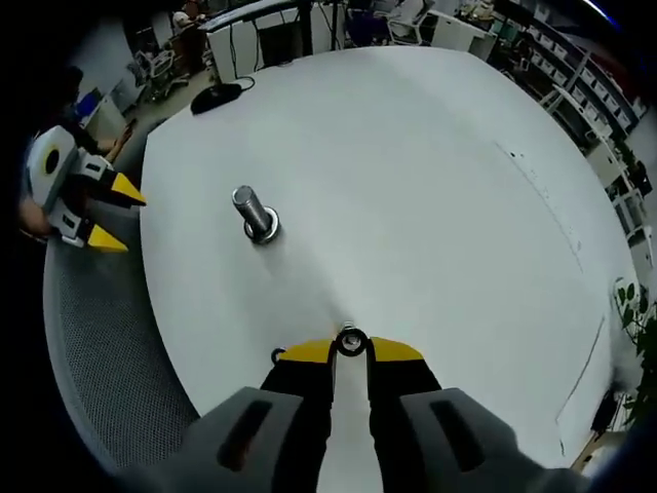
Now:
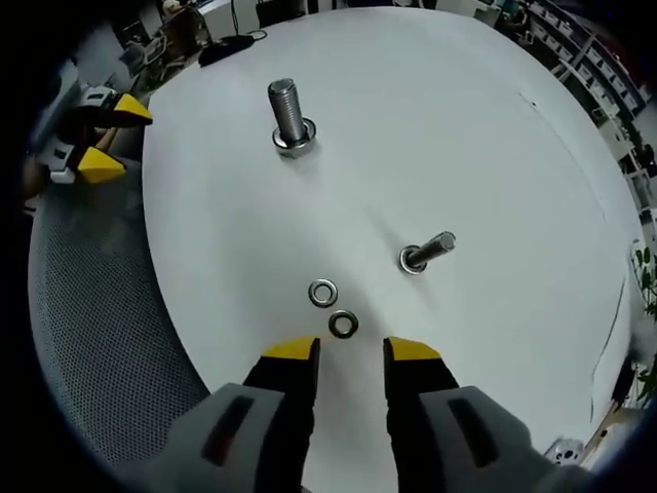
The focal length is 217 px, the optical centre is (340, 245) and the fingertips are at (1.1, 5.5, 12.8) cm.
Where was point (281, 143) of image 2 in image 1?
[250, 232]
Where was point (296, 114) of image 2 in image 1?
[259, 212]
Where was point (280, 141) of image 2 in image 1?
[249, 229]
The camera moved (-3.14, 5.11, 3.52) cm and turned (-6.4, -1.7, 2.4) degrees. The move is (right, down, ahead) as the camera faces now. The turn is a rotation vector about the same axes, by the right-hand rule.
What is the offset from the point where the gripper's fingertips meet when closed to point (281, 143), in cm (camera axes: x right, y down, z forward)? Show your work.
Match in image 1: (250, 232)
Lens distortion: too large to triangulate
Depth ~ 15.5 cm
Right of the camera ~ -4.7 cm
Down from the camera ~ -8.2 cm
From the fingertips = (right, down, depth) - fingertips = (-4.7, -8.2, 15.5) - (1.1, 5.5, 12.8) = (-5.8, -13.7, 2.7) cm
Would closing now pinch that exact spot? no
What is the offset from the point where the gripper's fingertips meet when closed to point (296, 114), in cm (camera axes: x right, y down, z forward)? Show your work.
Match in image 1: (259, 212)
Lens distortion: too large to triangulate
Depth ~ 13.3 cm
Right of the camera ~ -3.2 cm
Down from the camera ~ -9.4 cm
From the fingertips = (right, down, depth) - fingertips = (-3.2, -9.4, 13.3) - (1.1, 5.5, 12.8) = (-4.3, -14.9, 0.5) cm
Would closing now pinch that exact spot? no
